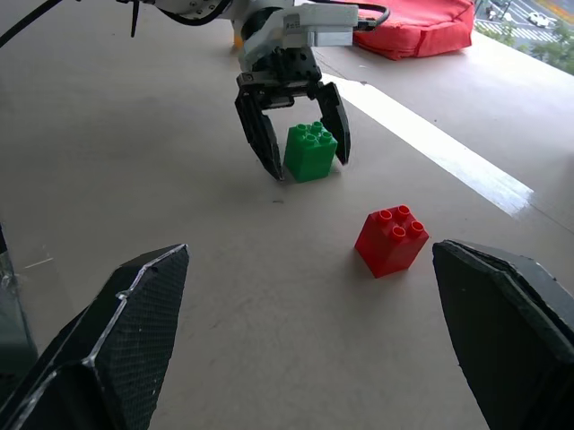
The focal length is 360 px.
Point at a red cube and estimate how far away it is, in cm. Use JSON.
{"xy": [391, 239], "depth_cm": 22.5}
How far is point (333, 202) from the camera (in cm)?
29.1
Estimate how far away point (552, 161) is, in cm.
37.9
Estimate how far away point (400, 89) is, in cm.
45.6
